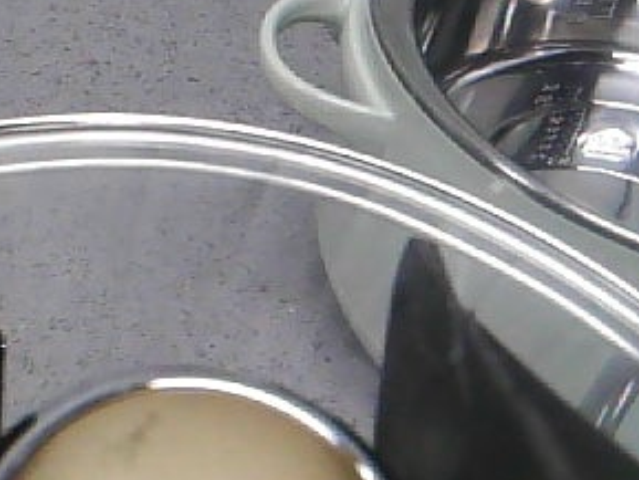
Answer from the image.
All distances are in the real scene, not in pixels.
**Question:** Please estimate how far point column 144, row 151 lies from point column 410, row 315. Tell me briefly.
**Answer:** ~8.2 cm

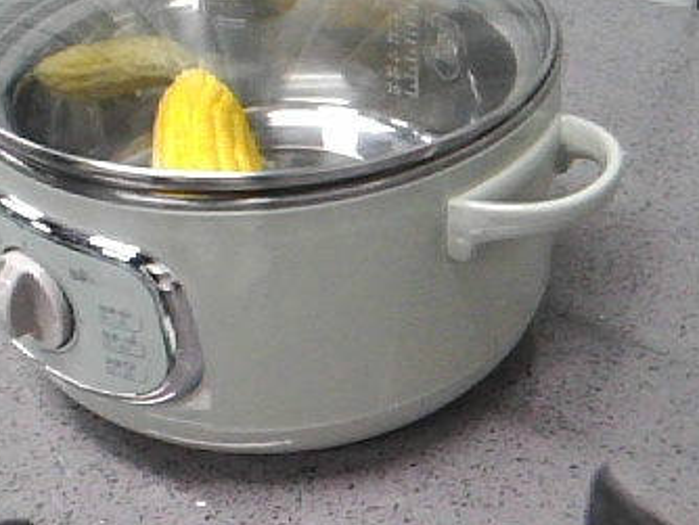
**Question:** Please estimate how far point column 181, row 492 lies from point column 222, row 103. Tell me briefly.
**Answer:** ~17.4 cm

